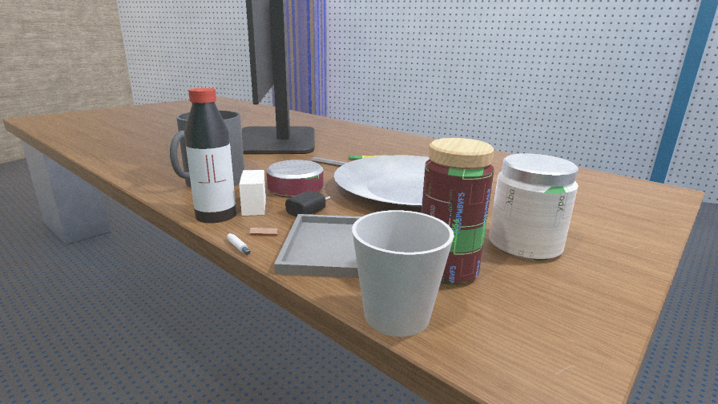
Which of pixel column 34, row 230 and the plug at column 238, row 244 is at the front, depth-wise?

plug at column 238, row 244

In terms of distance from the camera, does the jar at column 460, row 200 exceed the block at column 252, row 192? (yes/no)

no

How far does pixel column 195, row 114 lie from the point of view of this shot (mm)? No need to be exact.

493

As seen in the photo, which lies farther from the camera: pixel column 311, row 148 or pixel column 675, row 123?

pixel column 675, row 123

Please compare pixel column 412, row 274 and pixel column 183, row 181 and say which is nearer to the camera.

pixel column 412, row 274

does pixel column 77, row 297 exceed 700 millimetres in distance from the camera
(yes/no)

yes

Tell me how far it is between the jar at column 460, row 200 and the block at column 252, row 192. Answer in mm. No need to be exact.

282

